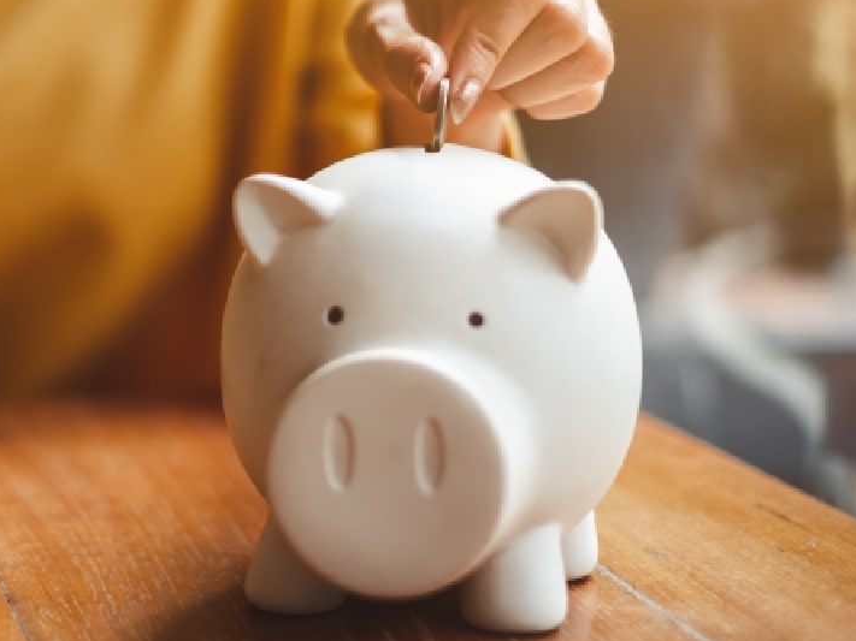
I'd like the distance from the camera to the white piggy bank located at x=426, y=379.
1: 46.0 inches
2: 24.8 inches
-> 2: 24.8 inches
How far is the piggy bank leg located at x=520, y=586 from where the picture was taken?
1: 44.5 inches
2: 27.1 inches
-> 2: 27.1 inches
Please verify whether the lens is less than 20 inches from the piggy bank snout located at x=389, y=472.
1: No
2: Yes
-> 1: No
